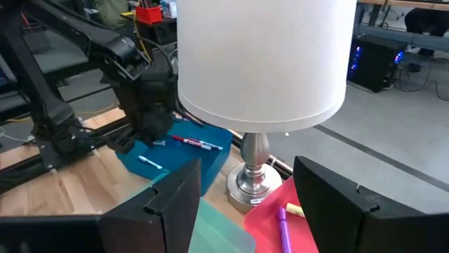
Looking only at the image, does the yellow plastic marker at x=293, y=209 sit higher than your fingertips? No.
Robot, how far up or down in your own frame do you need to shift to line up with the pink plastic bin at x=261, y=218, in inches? 10.9 down
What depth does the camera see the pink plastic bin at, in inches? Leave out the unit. 18.0
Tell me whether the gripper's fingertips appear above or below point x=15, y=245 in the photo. Above.
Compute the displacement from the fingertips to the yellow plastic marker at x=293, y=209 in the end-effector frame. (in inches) 4.9 to the right, 10.6 down, 11.1 forward
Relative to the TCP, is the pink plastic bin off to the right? Yes.
